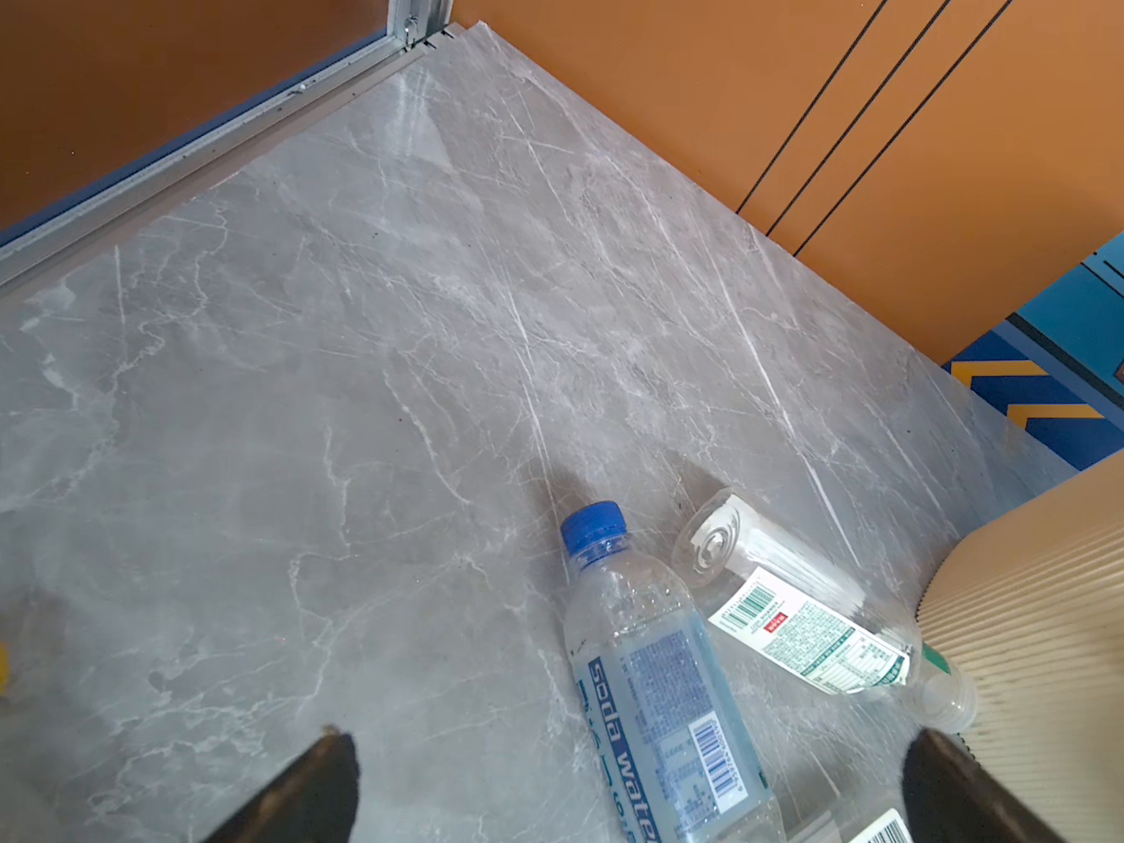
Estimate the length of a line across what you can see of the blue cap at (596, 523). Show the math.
Physical size ≈ 3.2 cm
Opposite edges: (562, 537), (622, 514)
Apparent size = sqrt((622 - 562)^2 + (537 - 514)^2) = 64 px
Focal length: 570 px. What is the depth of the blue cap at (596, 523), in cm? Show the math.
Depth = focal length * physical size / apparent size = 570 * 3.2 / 64 = 28.5 cm
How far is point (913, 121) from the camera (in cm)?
47.8
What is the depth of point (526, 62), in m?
0.520
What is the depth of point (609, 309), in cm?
41.6
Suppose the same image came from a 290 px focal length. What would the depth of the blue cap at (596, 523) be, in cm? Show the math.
Depth = focal length * physical size / apparent size = 290 * 3.2 / 64 = 14.5 cm
